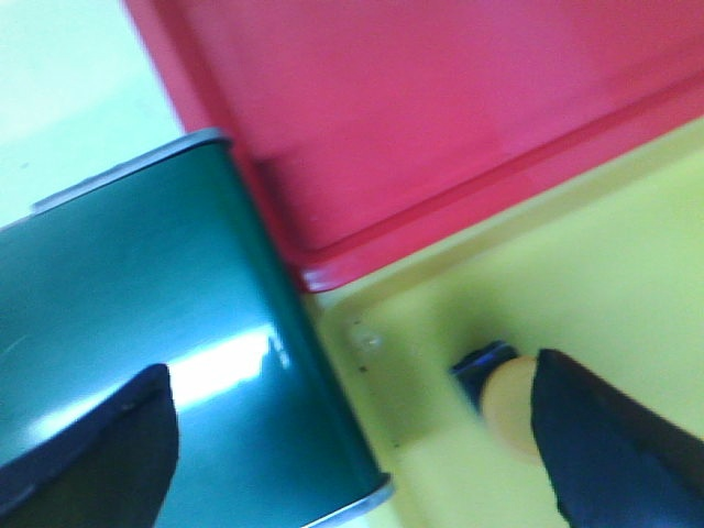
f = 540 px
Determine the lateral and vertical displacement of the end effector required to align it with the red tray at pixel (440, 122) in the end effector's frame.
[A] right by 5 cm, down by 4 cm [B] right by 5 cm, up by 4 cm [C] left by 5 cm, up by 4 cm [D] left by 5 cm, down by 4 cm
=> [B] right by 5 cm, up by 4 cm
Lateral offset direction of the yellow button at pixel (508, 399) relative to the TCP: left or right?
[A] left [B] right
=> [B] right
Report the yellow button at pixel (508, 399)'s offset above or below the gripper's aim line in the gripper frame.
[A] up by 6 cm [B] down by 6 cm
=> [B] down by 6 cm
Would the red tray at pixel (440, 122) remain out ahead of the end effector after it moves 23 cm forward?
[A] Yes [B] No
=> [B] No
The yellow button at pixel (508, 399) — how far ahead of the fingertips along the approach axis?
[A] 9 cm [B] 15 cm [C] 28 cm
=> [A] 9 cm
